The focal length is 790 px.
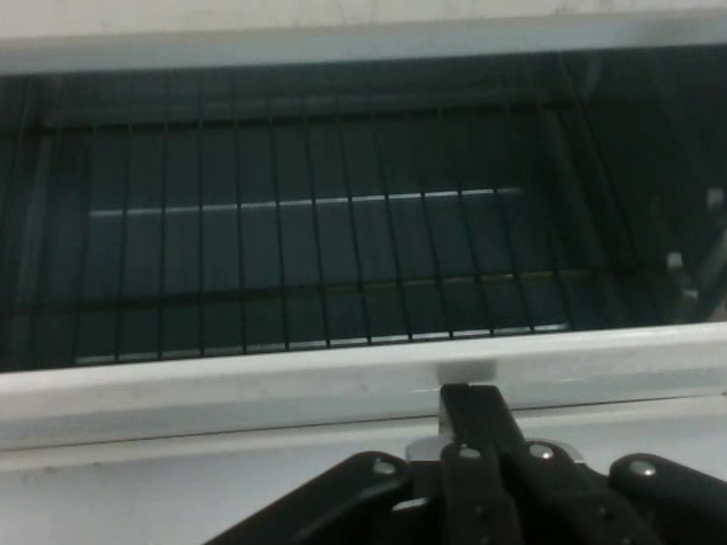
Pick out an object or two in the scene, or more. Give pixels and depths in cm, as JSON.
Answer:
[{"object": "rack", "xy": [289, 234], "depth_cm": 46.6}]

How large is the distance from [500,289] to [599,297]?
0.05m

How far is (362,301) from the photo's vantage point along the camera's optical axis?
44.3 centimetres

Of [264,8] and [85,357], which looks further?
[85,357]

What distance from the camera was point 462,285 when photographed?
1.479ft

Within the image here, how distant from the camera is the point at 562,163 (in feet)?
1.62

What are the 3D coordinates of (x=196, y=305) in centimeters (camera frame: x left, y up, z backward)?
(9.3, -1.8, -43.7)

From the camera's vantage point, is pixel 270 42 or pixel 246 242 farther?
pixel 246 242

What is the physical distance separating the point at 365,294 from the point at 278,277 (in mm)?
50

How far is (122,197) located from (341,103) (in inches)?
5.94

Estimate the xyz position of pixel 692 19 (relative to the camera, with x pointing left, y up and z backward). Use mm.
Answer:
(-89, 69, -222)

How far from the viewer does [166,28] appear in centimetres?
20.8

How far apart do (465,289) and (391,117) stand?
13.1cm

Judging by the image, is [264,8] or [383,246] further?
[383,246]

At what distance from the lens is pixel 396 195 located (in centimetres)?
48.3

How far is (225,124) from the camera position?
50.3cm

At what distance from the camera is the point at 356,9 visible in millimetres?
208

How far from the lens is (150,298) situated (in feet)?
1.43
